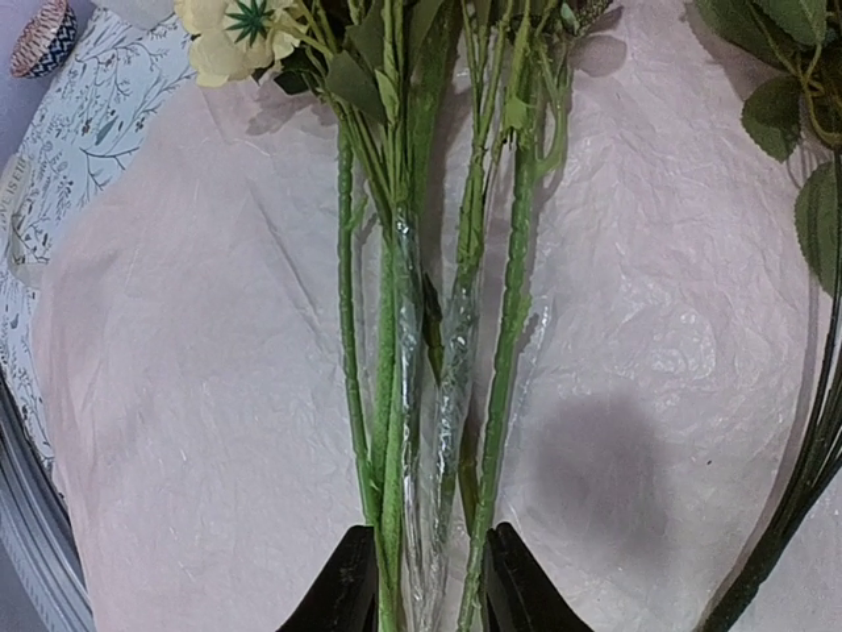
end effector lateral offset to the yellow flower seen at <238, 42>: left 7 centimeters
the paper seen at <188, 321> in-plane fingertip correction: left 11 centimeters, up 0 centimeters
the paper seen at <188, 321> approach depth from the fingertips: 11 centimeters
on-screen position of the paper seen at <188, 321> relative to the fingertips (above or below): above
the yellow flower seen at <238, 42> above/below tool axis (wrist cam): up 12 centimeters
